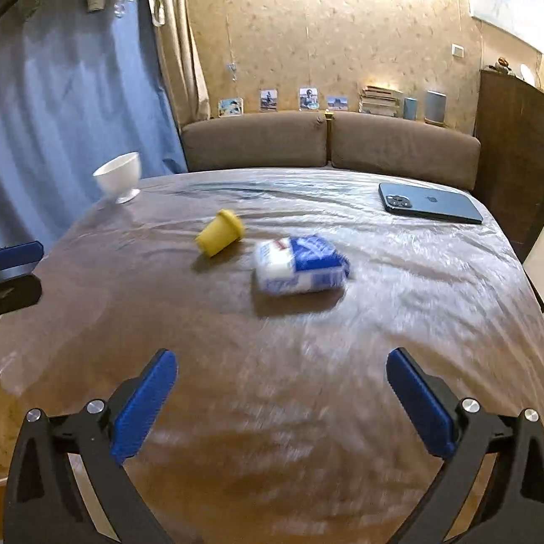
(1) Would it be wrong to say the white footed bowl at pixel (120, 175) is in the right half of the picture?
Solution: yes
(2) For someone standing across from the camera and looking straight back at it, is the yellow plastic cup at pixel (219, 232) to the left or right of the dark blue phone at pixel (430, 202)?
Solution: right
